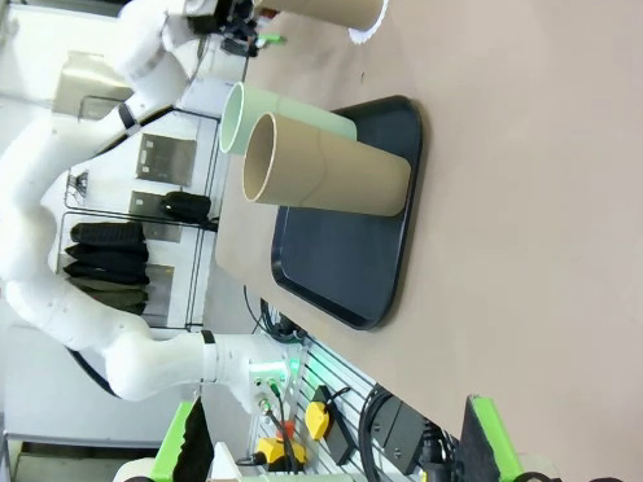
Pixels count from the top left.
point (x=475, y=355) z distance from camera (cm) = 37.3
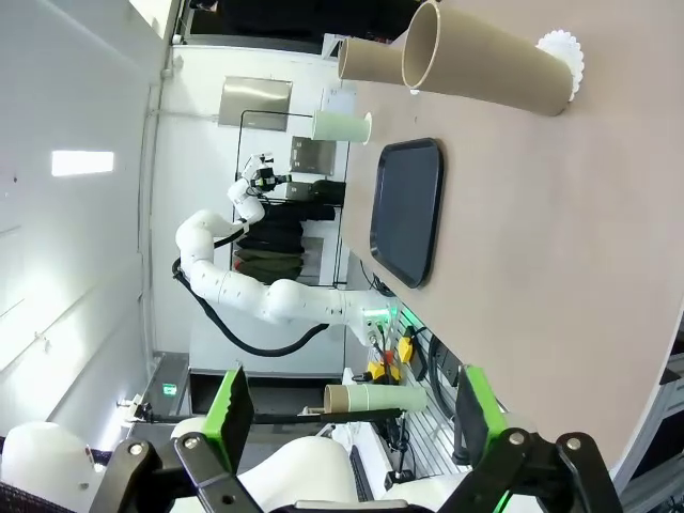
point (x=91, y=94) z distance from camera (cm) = 236.5
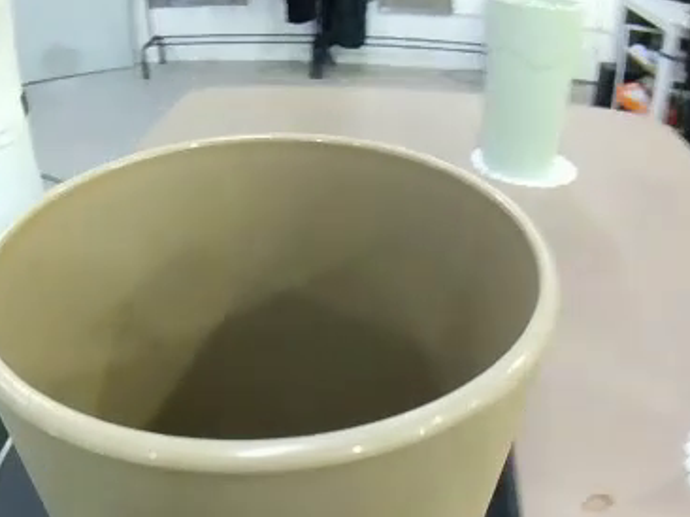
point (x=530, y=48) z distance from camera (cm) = 52.6
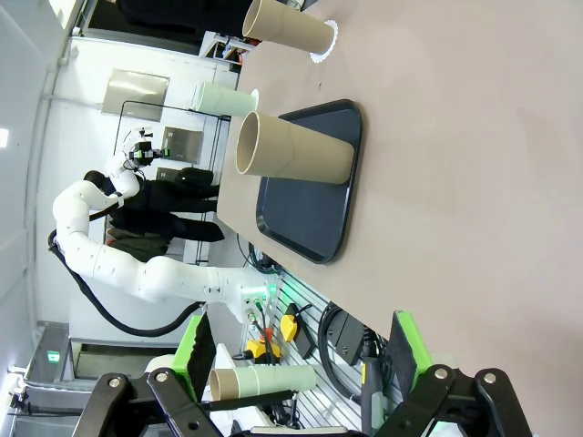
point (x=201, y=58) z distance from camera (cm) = 383.4
